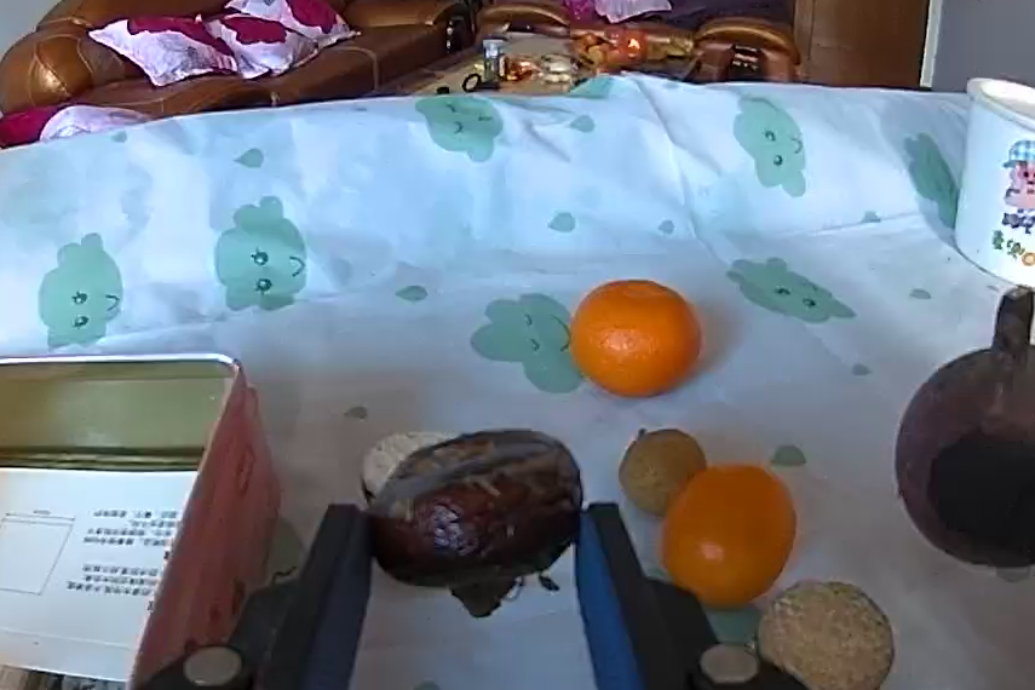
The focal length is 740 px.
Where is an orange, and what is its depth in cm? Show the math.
Pixel: (637, 333)
Edge pixels: (570, 338), (701, 338)
Size in pixels = 701 − 570 = 131 px
Actual size ≈ 4.6 cm
Distance from the camera = focal length × actual size / size in pixels = 740 × 4.6 / 131 = 26.0 cm
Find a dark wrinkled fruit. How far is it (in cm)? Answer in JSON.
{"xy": [476, 513], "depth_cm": 11.2}
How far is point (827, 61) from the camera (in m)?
3.722
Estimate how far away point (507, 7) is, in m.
3.306
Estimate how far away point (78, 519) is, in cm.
20.7
